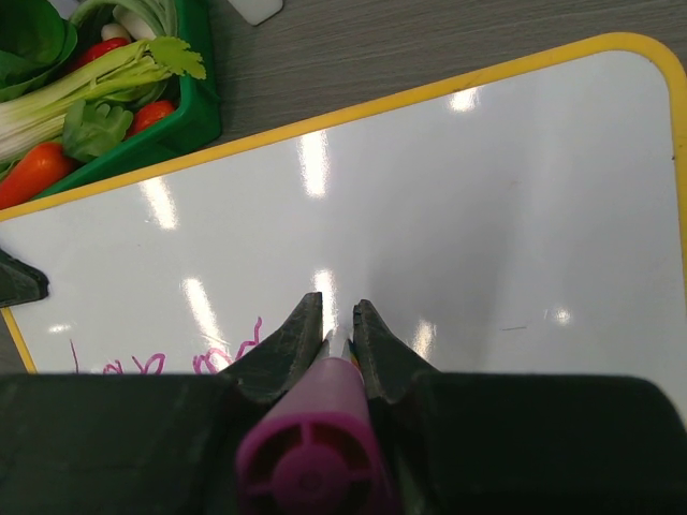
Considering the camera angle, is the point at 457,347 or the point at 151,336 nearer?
the point at 457,347

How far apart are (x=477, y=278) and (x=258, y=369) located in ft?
0.409

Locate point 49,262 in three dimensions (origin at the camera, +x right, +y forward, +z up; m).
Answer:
(-0.165, 0.233, -0.003)

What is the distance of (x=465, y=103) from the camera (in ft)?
0.538

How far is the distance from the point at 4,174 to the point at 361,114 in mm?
504

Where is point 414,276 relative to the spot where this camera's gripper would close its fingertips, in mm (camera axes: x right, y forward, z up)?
(34, 39, 10)

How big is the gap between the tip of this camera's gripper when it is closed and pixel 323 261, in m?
0.051

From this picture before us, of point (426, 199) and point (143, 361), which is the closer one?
point (426, 199)

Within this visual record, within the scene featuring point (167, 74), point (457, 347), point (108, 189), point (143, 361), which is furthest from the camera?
point (167, 74)

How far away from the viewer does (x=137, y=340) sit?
0.768ft

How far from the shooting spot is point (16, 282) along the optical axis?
0.762ft

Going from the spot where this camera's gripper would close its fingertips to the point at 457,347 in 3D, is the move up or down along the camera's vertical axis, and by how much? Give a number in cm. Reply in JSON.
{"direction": "down", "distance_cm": 2.3}

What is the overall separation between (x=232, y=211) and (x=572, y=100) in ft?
0.494

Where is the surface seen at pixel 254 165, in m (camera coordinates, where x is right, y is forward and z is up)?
(-0.041, 0.191, 0.042)

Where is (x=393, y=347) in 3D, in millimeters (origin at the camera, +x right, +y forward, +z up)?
(11, 98, -21)

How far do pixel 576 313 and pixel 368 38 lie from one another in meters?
0.316

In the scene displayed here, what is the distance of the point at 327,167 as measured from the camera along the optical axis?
0.184 metres

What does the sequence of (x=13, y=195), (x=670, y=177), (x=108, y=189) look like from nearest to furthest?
(x=670, y=177), (x=108, y=189), (x=13, y=195)

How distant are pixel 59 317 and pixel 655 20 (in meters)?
0.423

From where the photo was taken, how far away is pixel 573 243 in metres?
0.169

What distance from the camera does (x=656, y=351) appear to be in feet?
0.560

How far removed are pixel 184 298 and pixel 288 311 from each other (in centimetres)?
5.8

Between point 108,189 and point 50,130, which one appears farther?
point 50,130

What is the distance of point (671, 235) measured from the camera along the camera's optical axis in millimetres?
160

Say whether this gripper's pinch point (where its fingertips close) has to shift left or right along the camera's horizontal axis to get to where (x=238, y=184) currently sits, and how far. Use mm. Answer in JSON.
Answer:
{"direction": "left", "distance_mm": 47}

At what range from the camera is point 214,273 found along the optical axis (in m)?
0.213

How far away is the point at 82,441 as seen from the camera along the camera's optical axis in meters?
0.031
